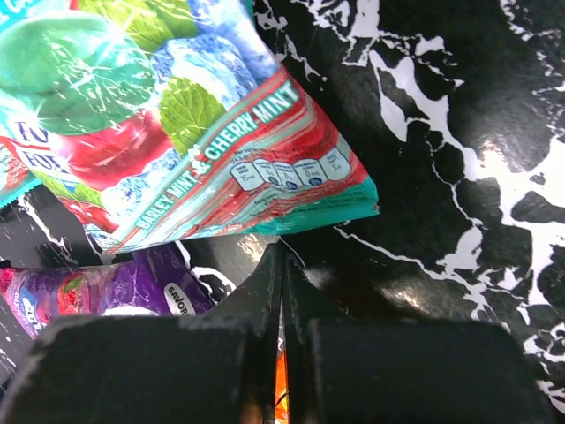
1. is the surface at (195, 247) nearer to camera compared to the surface at (449, 37)
Answer yes or no.
no
2. Based on this photo, what's the distance between the surface at (527, 193) and the surface at (449, 37)? Reply in plain English.
54 mm or so.
3. What's the as-the-crow-flies distance from the surface at (294, 49) to the surface at (485, 170)? Reply in plain English.
Approximately 75 mm.
4. Report the depth value at the surface at (485, 170). Reply in plain English.
The camera is 110 mm from the surface at (485, 170).
5. Can you tell me which is farther away, the surface at (121, 110) or the surface at (411, 210)? Reply in plain English.
The surface at (411, 210) is the farther one.
6. I'm checking: the surface at (527, 193) further than 200 mm from the camera? Answer yes or no.
no
7. What's the distance from my viewpoint to the surface at (294, 49)? Reply in plain English.
Depth: 119 mm.
